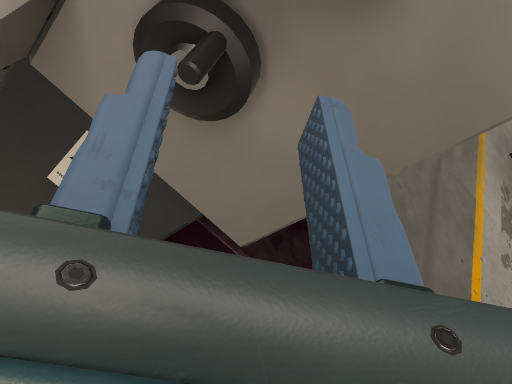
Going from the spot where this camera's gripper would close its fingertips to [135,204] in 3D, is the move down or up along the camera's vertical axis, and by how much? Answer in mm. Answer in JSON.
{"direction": "down", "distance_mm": 30}

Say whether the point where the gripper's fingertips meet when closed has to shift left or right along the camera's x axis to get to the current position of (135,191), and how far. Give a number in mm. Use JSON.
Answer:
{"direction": "left", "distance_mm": 19}

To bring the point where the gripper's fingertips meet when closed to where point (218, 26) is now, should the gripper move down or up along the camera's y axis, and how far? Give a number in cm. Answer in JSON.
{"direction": "up", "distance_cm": 7.6}

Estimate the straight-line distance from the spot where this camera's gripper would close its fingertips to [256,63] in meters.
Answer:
0.185

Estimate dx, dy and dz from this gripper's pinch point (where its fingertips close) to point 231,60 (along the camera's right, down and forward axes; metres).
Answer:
(-0.011, -0.057, 0.161)

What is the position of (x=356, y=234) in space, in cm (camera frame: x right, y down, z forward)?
(2.1, 0.9, 10.1)

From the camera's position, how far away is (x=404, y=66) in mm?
312

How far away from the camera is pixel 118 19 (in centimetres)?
36.5

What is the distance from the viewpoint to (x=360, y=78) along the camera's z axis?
329 millimetres

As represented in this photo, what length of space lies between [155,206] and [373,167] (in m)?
0.518

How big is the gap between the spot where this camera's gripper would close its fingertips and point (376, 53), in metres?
0.193

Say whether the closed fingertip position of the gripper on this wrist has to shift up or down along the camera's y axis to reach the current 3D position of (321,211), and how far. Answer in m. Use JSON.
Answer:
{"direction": "down", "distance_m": 0.032}

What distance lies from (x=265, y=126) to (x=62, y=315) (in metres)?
0.340

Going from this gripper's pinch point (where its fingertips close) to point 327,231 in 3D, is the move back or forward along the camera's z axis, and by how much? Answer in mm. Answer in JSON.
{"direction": "back", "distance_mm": 37}

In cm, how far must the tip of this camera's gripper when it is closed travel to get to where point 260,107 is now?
22.8

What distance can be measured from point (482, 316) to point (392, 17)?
10.17 inches

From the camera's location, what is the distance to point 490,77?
0.298m

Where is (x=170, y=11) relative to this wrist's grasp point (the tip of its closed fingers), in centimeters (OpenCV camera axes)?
(-5.0, -8.7, 15.6)

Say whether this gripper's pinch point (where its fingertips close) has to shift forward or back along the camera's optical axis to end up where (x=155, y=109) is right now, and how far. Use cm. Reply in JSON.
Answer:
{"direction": "back", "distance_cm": 3.5}

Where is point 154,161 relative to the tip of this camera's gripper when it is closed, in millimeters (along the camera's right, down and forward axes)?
(-20, 20, -34)
